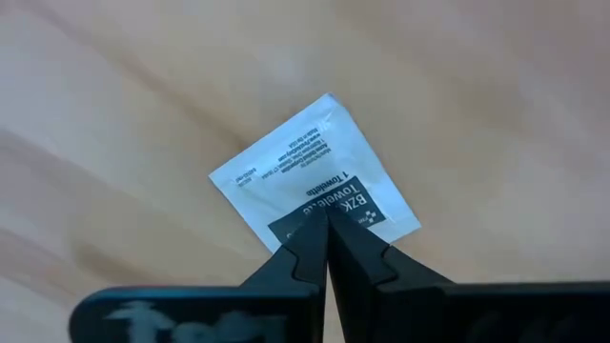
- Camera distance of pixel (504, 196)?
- Its depth is about 9.0 centimeters.
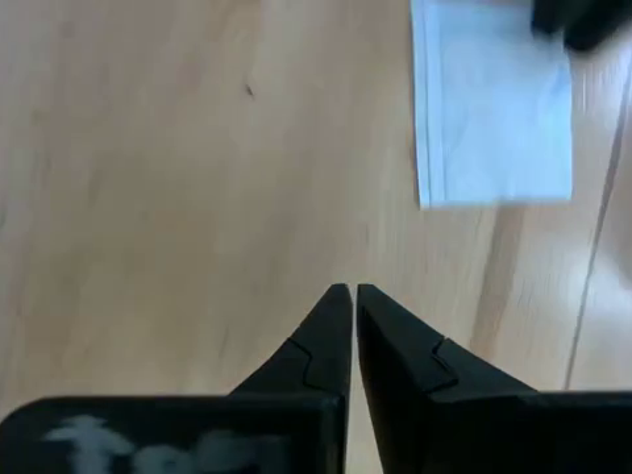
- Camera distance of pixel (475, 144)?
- Its depth is about 13.6 centimeters.
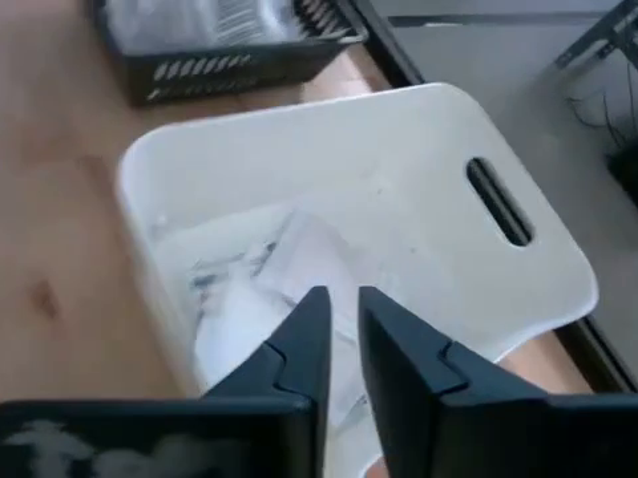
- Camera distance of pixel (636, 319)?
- Its depth is about 180.4 centimeters.
